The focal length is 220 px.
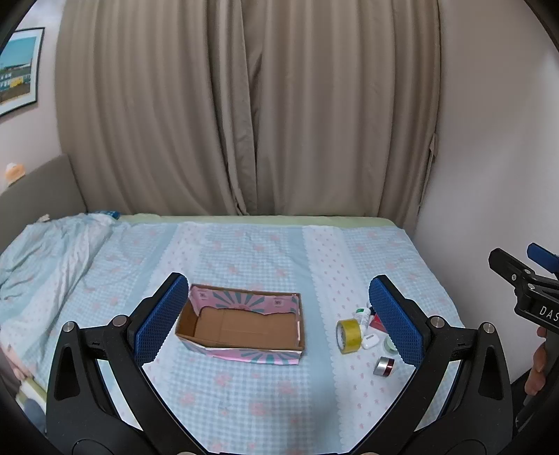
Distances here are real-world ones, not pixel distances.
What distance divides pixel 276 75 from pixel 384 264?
2.978 ft

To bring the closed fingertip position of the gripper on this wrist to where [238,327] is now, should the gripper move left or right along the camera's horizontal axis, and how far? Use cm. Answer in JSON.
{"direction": "left", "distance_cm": 11.9}

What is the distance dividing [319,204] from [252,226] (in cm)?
33.7

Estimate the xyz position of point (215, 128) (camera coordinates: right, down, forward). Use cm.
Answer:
(-28.0, -39.0, 84.7)

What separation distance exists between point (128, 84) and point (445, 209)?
167.0 centimetres

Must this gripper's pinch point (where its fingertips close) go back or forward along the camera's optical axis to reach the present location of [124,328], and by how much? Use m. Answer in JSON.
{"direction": "back", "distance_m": 0.071}

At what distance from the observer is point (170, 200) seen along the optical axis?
1.008 m

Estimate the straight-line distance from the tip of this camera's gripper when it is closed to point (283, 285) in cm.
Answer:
61.4

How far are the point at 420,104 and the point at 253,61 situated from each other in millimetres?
808

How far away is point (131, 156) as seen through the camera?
886 mm

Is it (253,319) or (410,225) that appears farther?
(410,225)

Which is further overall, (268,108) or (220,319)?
(268,108)

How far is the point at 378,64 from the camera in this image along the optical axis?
700 millimetres

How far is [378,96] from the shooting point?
771mm

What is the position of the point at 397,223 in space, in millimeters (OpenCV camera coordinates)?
(660, 22, 1081)

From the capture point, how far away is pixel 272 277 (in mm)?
743

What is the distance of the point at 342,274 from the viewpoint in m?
0.766

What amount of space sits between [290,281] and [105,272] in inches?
30.05

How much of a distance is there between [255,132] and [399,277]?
86.8cm

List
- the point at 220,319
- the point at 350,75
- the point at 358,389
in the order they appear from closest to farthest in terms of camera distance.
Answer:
1. the point at 358,389
2. the point at 220,319
3. the point at 350,75

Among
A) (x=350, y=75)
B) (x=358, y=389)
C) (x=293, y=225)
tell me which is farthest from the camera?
(x=293, y=225)

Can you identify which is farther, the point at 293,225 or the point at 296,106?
the point at 293,225

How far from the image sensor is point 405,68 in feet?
2.273

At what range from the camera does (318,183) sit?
97.7cm

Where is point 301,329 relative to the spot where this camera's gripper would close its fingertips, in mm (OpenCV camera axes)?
(54, 235, 347)

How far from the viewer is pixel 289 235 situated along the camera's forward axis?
0.954 meters

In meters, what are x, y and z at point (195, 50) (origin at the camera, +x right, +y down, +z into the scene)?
(-0.365, -0.730, 0.666)
